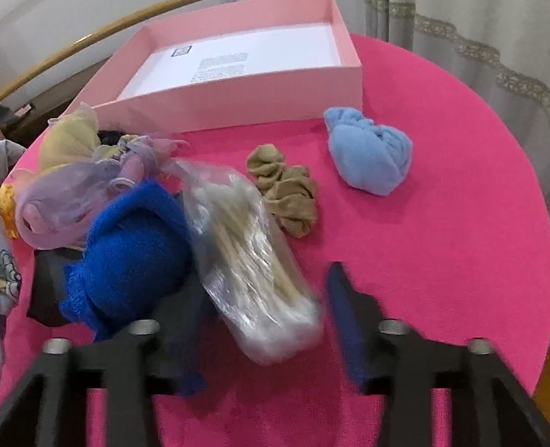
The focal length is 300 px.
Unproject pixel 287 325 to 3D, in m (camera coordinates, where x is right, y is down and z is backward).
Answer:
(0.004, 0.035, -0.100)

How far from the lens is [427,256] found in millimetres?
163

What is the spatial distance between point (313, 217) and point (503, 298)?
0.128 m

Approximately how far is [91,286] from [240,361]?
8.5cm

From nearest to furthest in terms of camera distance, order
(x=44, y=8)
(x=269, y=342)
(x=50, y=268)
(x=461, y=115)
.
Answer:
(x=269, y=342), (x=50, y=268), (x=461, y=115), (x=44, y=8)

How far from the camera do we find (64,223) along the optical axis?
0.148 m

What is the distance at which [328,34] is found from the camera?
33.4 centimetres

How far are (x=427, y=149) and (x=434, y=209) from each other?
58 millimetres

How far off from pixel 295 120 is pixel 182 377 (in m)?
0.215

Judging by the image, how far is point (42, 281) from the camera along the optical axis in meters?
0.159

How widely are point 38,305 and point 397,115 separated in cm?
30.8

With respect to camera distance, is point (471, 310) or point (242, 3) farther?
point (242, 3)

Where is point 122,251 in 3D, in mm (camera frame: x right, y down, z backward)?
(-54, 11, -100)

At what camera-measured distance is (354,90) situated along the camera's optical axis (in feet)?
0.692

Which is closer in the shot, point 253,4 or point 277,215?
point 277,215

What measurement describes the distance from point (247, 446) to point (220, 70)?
0.348 meters

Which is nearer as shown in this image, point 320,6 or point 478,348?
point 478,348

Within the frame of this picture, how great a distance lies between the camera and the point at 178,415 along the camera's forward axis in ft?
0.435

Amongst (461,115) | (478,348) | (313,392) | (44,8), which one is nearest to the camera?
(478,348)

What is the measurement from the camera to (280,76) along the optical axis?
0.672 ft

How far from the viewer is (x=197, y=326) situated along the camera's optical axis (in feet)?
0.287

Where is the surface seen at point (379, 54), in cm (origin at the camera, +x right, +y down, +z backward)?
(12.1, -18.9, -29.5)

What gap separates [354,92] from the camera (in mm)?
212
